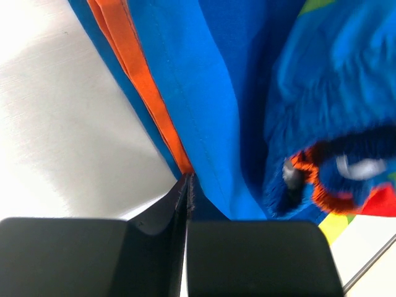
For this image, determine the depth of the shorts at <216, 93>. Use centimeters. Format: JSON
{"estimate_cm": 12.5}
Where along the depth axis is the surface at <389, 64>, counting from the camera? Use centimeters. Format: JSON
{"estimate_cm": 9.2}
Estimate how far from the lens the surface at <4, 166> is. Use centimeters. Format: JSON
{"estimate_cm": 10.0}
Please estimate how far the surface at <267, 167> lies from the shorts at <216, 93>. Use centimeters. Format: JSON
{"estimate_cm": 4.9}
Looking from the camera, how much further away is the surface at <267, 167> than the surface at <345, 31>? Use centimeters. Format: JSON
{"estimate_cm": 3.8}
Q: distance between the surface at <276, 102> and the surface at <345, 31>? Use centimeters. Format: JSON
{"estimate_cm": 3.9}
How far is the surface at <104, 176> from where the picture was taken? Use centimeters. Format: JSON
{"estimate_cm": 12.4}
